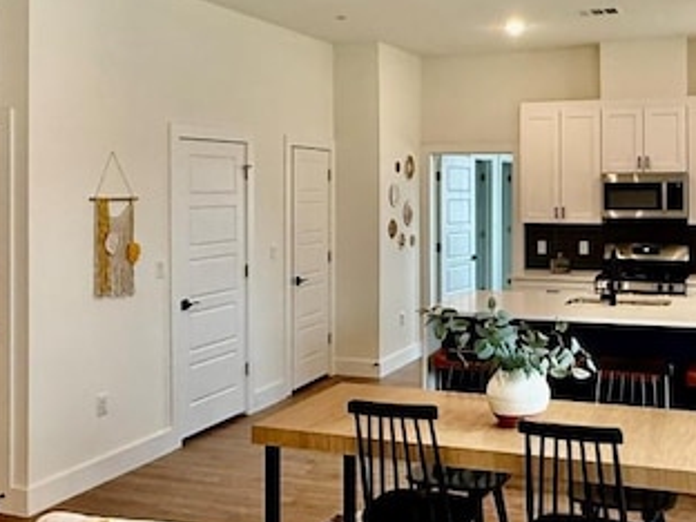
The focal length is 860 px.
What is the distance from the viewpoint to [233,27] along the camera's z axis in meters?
6.17

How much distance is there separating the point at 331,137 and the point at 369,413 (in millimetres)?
4625

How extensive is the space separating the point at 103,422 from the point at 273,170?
237 centimetres

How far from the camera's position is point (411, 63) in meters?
8.02

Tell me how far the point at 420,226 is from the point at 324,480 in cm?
373

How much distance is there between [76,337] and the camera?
5.00 meters

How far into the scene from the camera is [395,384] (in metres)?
7.25

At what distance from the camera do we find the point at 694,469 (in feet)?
8.87

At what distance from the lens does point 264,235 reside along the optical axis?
21.9 feet

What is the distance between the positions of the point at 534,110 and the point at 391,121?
4.22 feet

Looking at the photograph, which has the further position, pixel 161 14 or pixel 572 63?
pixel 572 63

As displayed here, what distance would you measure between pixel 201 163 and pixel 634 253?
3739mm

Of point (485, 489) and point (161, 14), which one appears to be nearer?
point (485, 489)

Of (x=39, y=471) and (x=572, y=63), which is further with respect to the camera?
(x=572, y=63)

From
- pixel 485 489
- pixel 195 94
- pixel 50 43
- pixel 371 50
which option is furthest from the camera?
pixel 371 50

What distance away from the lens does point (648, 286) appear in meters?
7.01

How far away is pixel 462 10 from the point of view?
19.7ft

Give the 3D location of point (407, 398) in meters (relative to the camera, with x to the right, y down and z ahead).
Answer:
(0.27, 0.59, 3.78)

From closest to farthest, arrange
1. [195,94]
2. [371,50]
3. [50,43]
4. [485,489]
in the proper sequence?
[485,489]
[50,43]
[195,94]
[371,50]

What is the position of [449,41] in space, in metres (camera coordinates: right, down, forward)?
(0.89, -1.92, 7.30)

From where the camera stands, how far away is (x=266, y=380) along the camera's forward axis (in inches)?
268

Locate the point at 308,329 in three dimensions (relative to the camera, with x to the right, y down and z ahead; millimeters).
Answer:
(-309, 558, 7356)

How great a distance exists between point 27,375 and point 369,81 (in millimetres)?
3901
